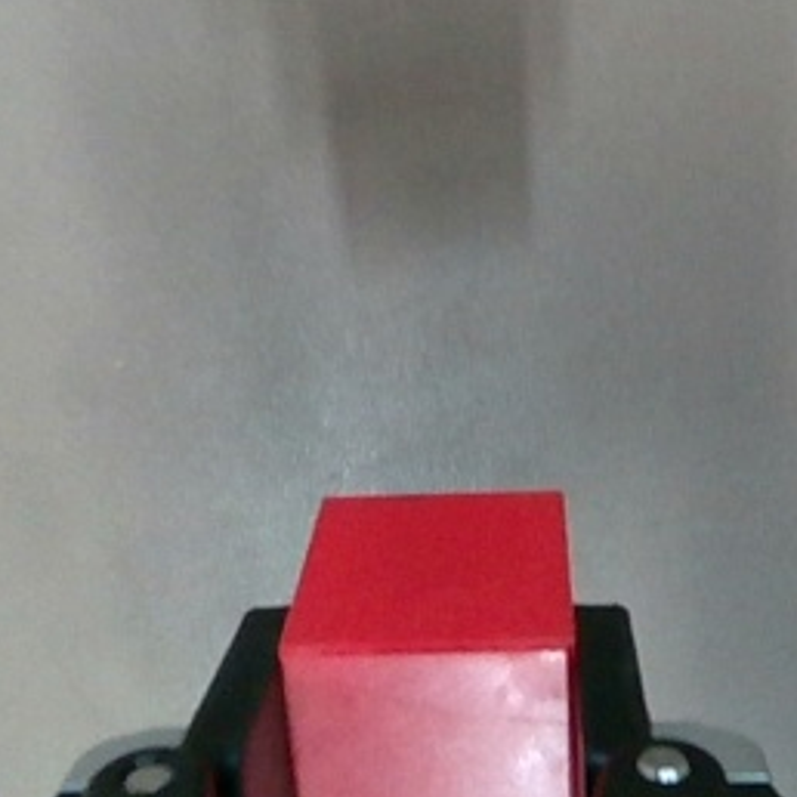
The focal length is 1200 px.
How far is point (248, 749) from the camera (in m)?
0.13
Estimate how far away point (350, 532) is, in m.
0.16
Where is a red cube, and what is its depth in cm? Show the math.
Location: (427, 647)
Edge pixels: (286, 689), (573, 679)
Size in the image = √((573 − 286)² + (689 − 679)²) = 287 px
Actual size ≈ 3.4 cm
Distance from the camera = focal length × actual size / size in the image = 1200 × 3.4 / 287 = 14.2 cm
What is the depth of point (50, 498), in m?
0.24
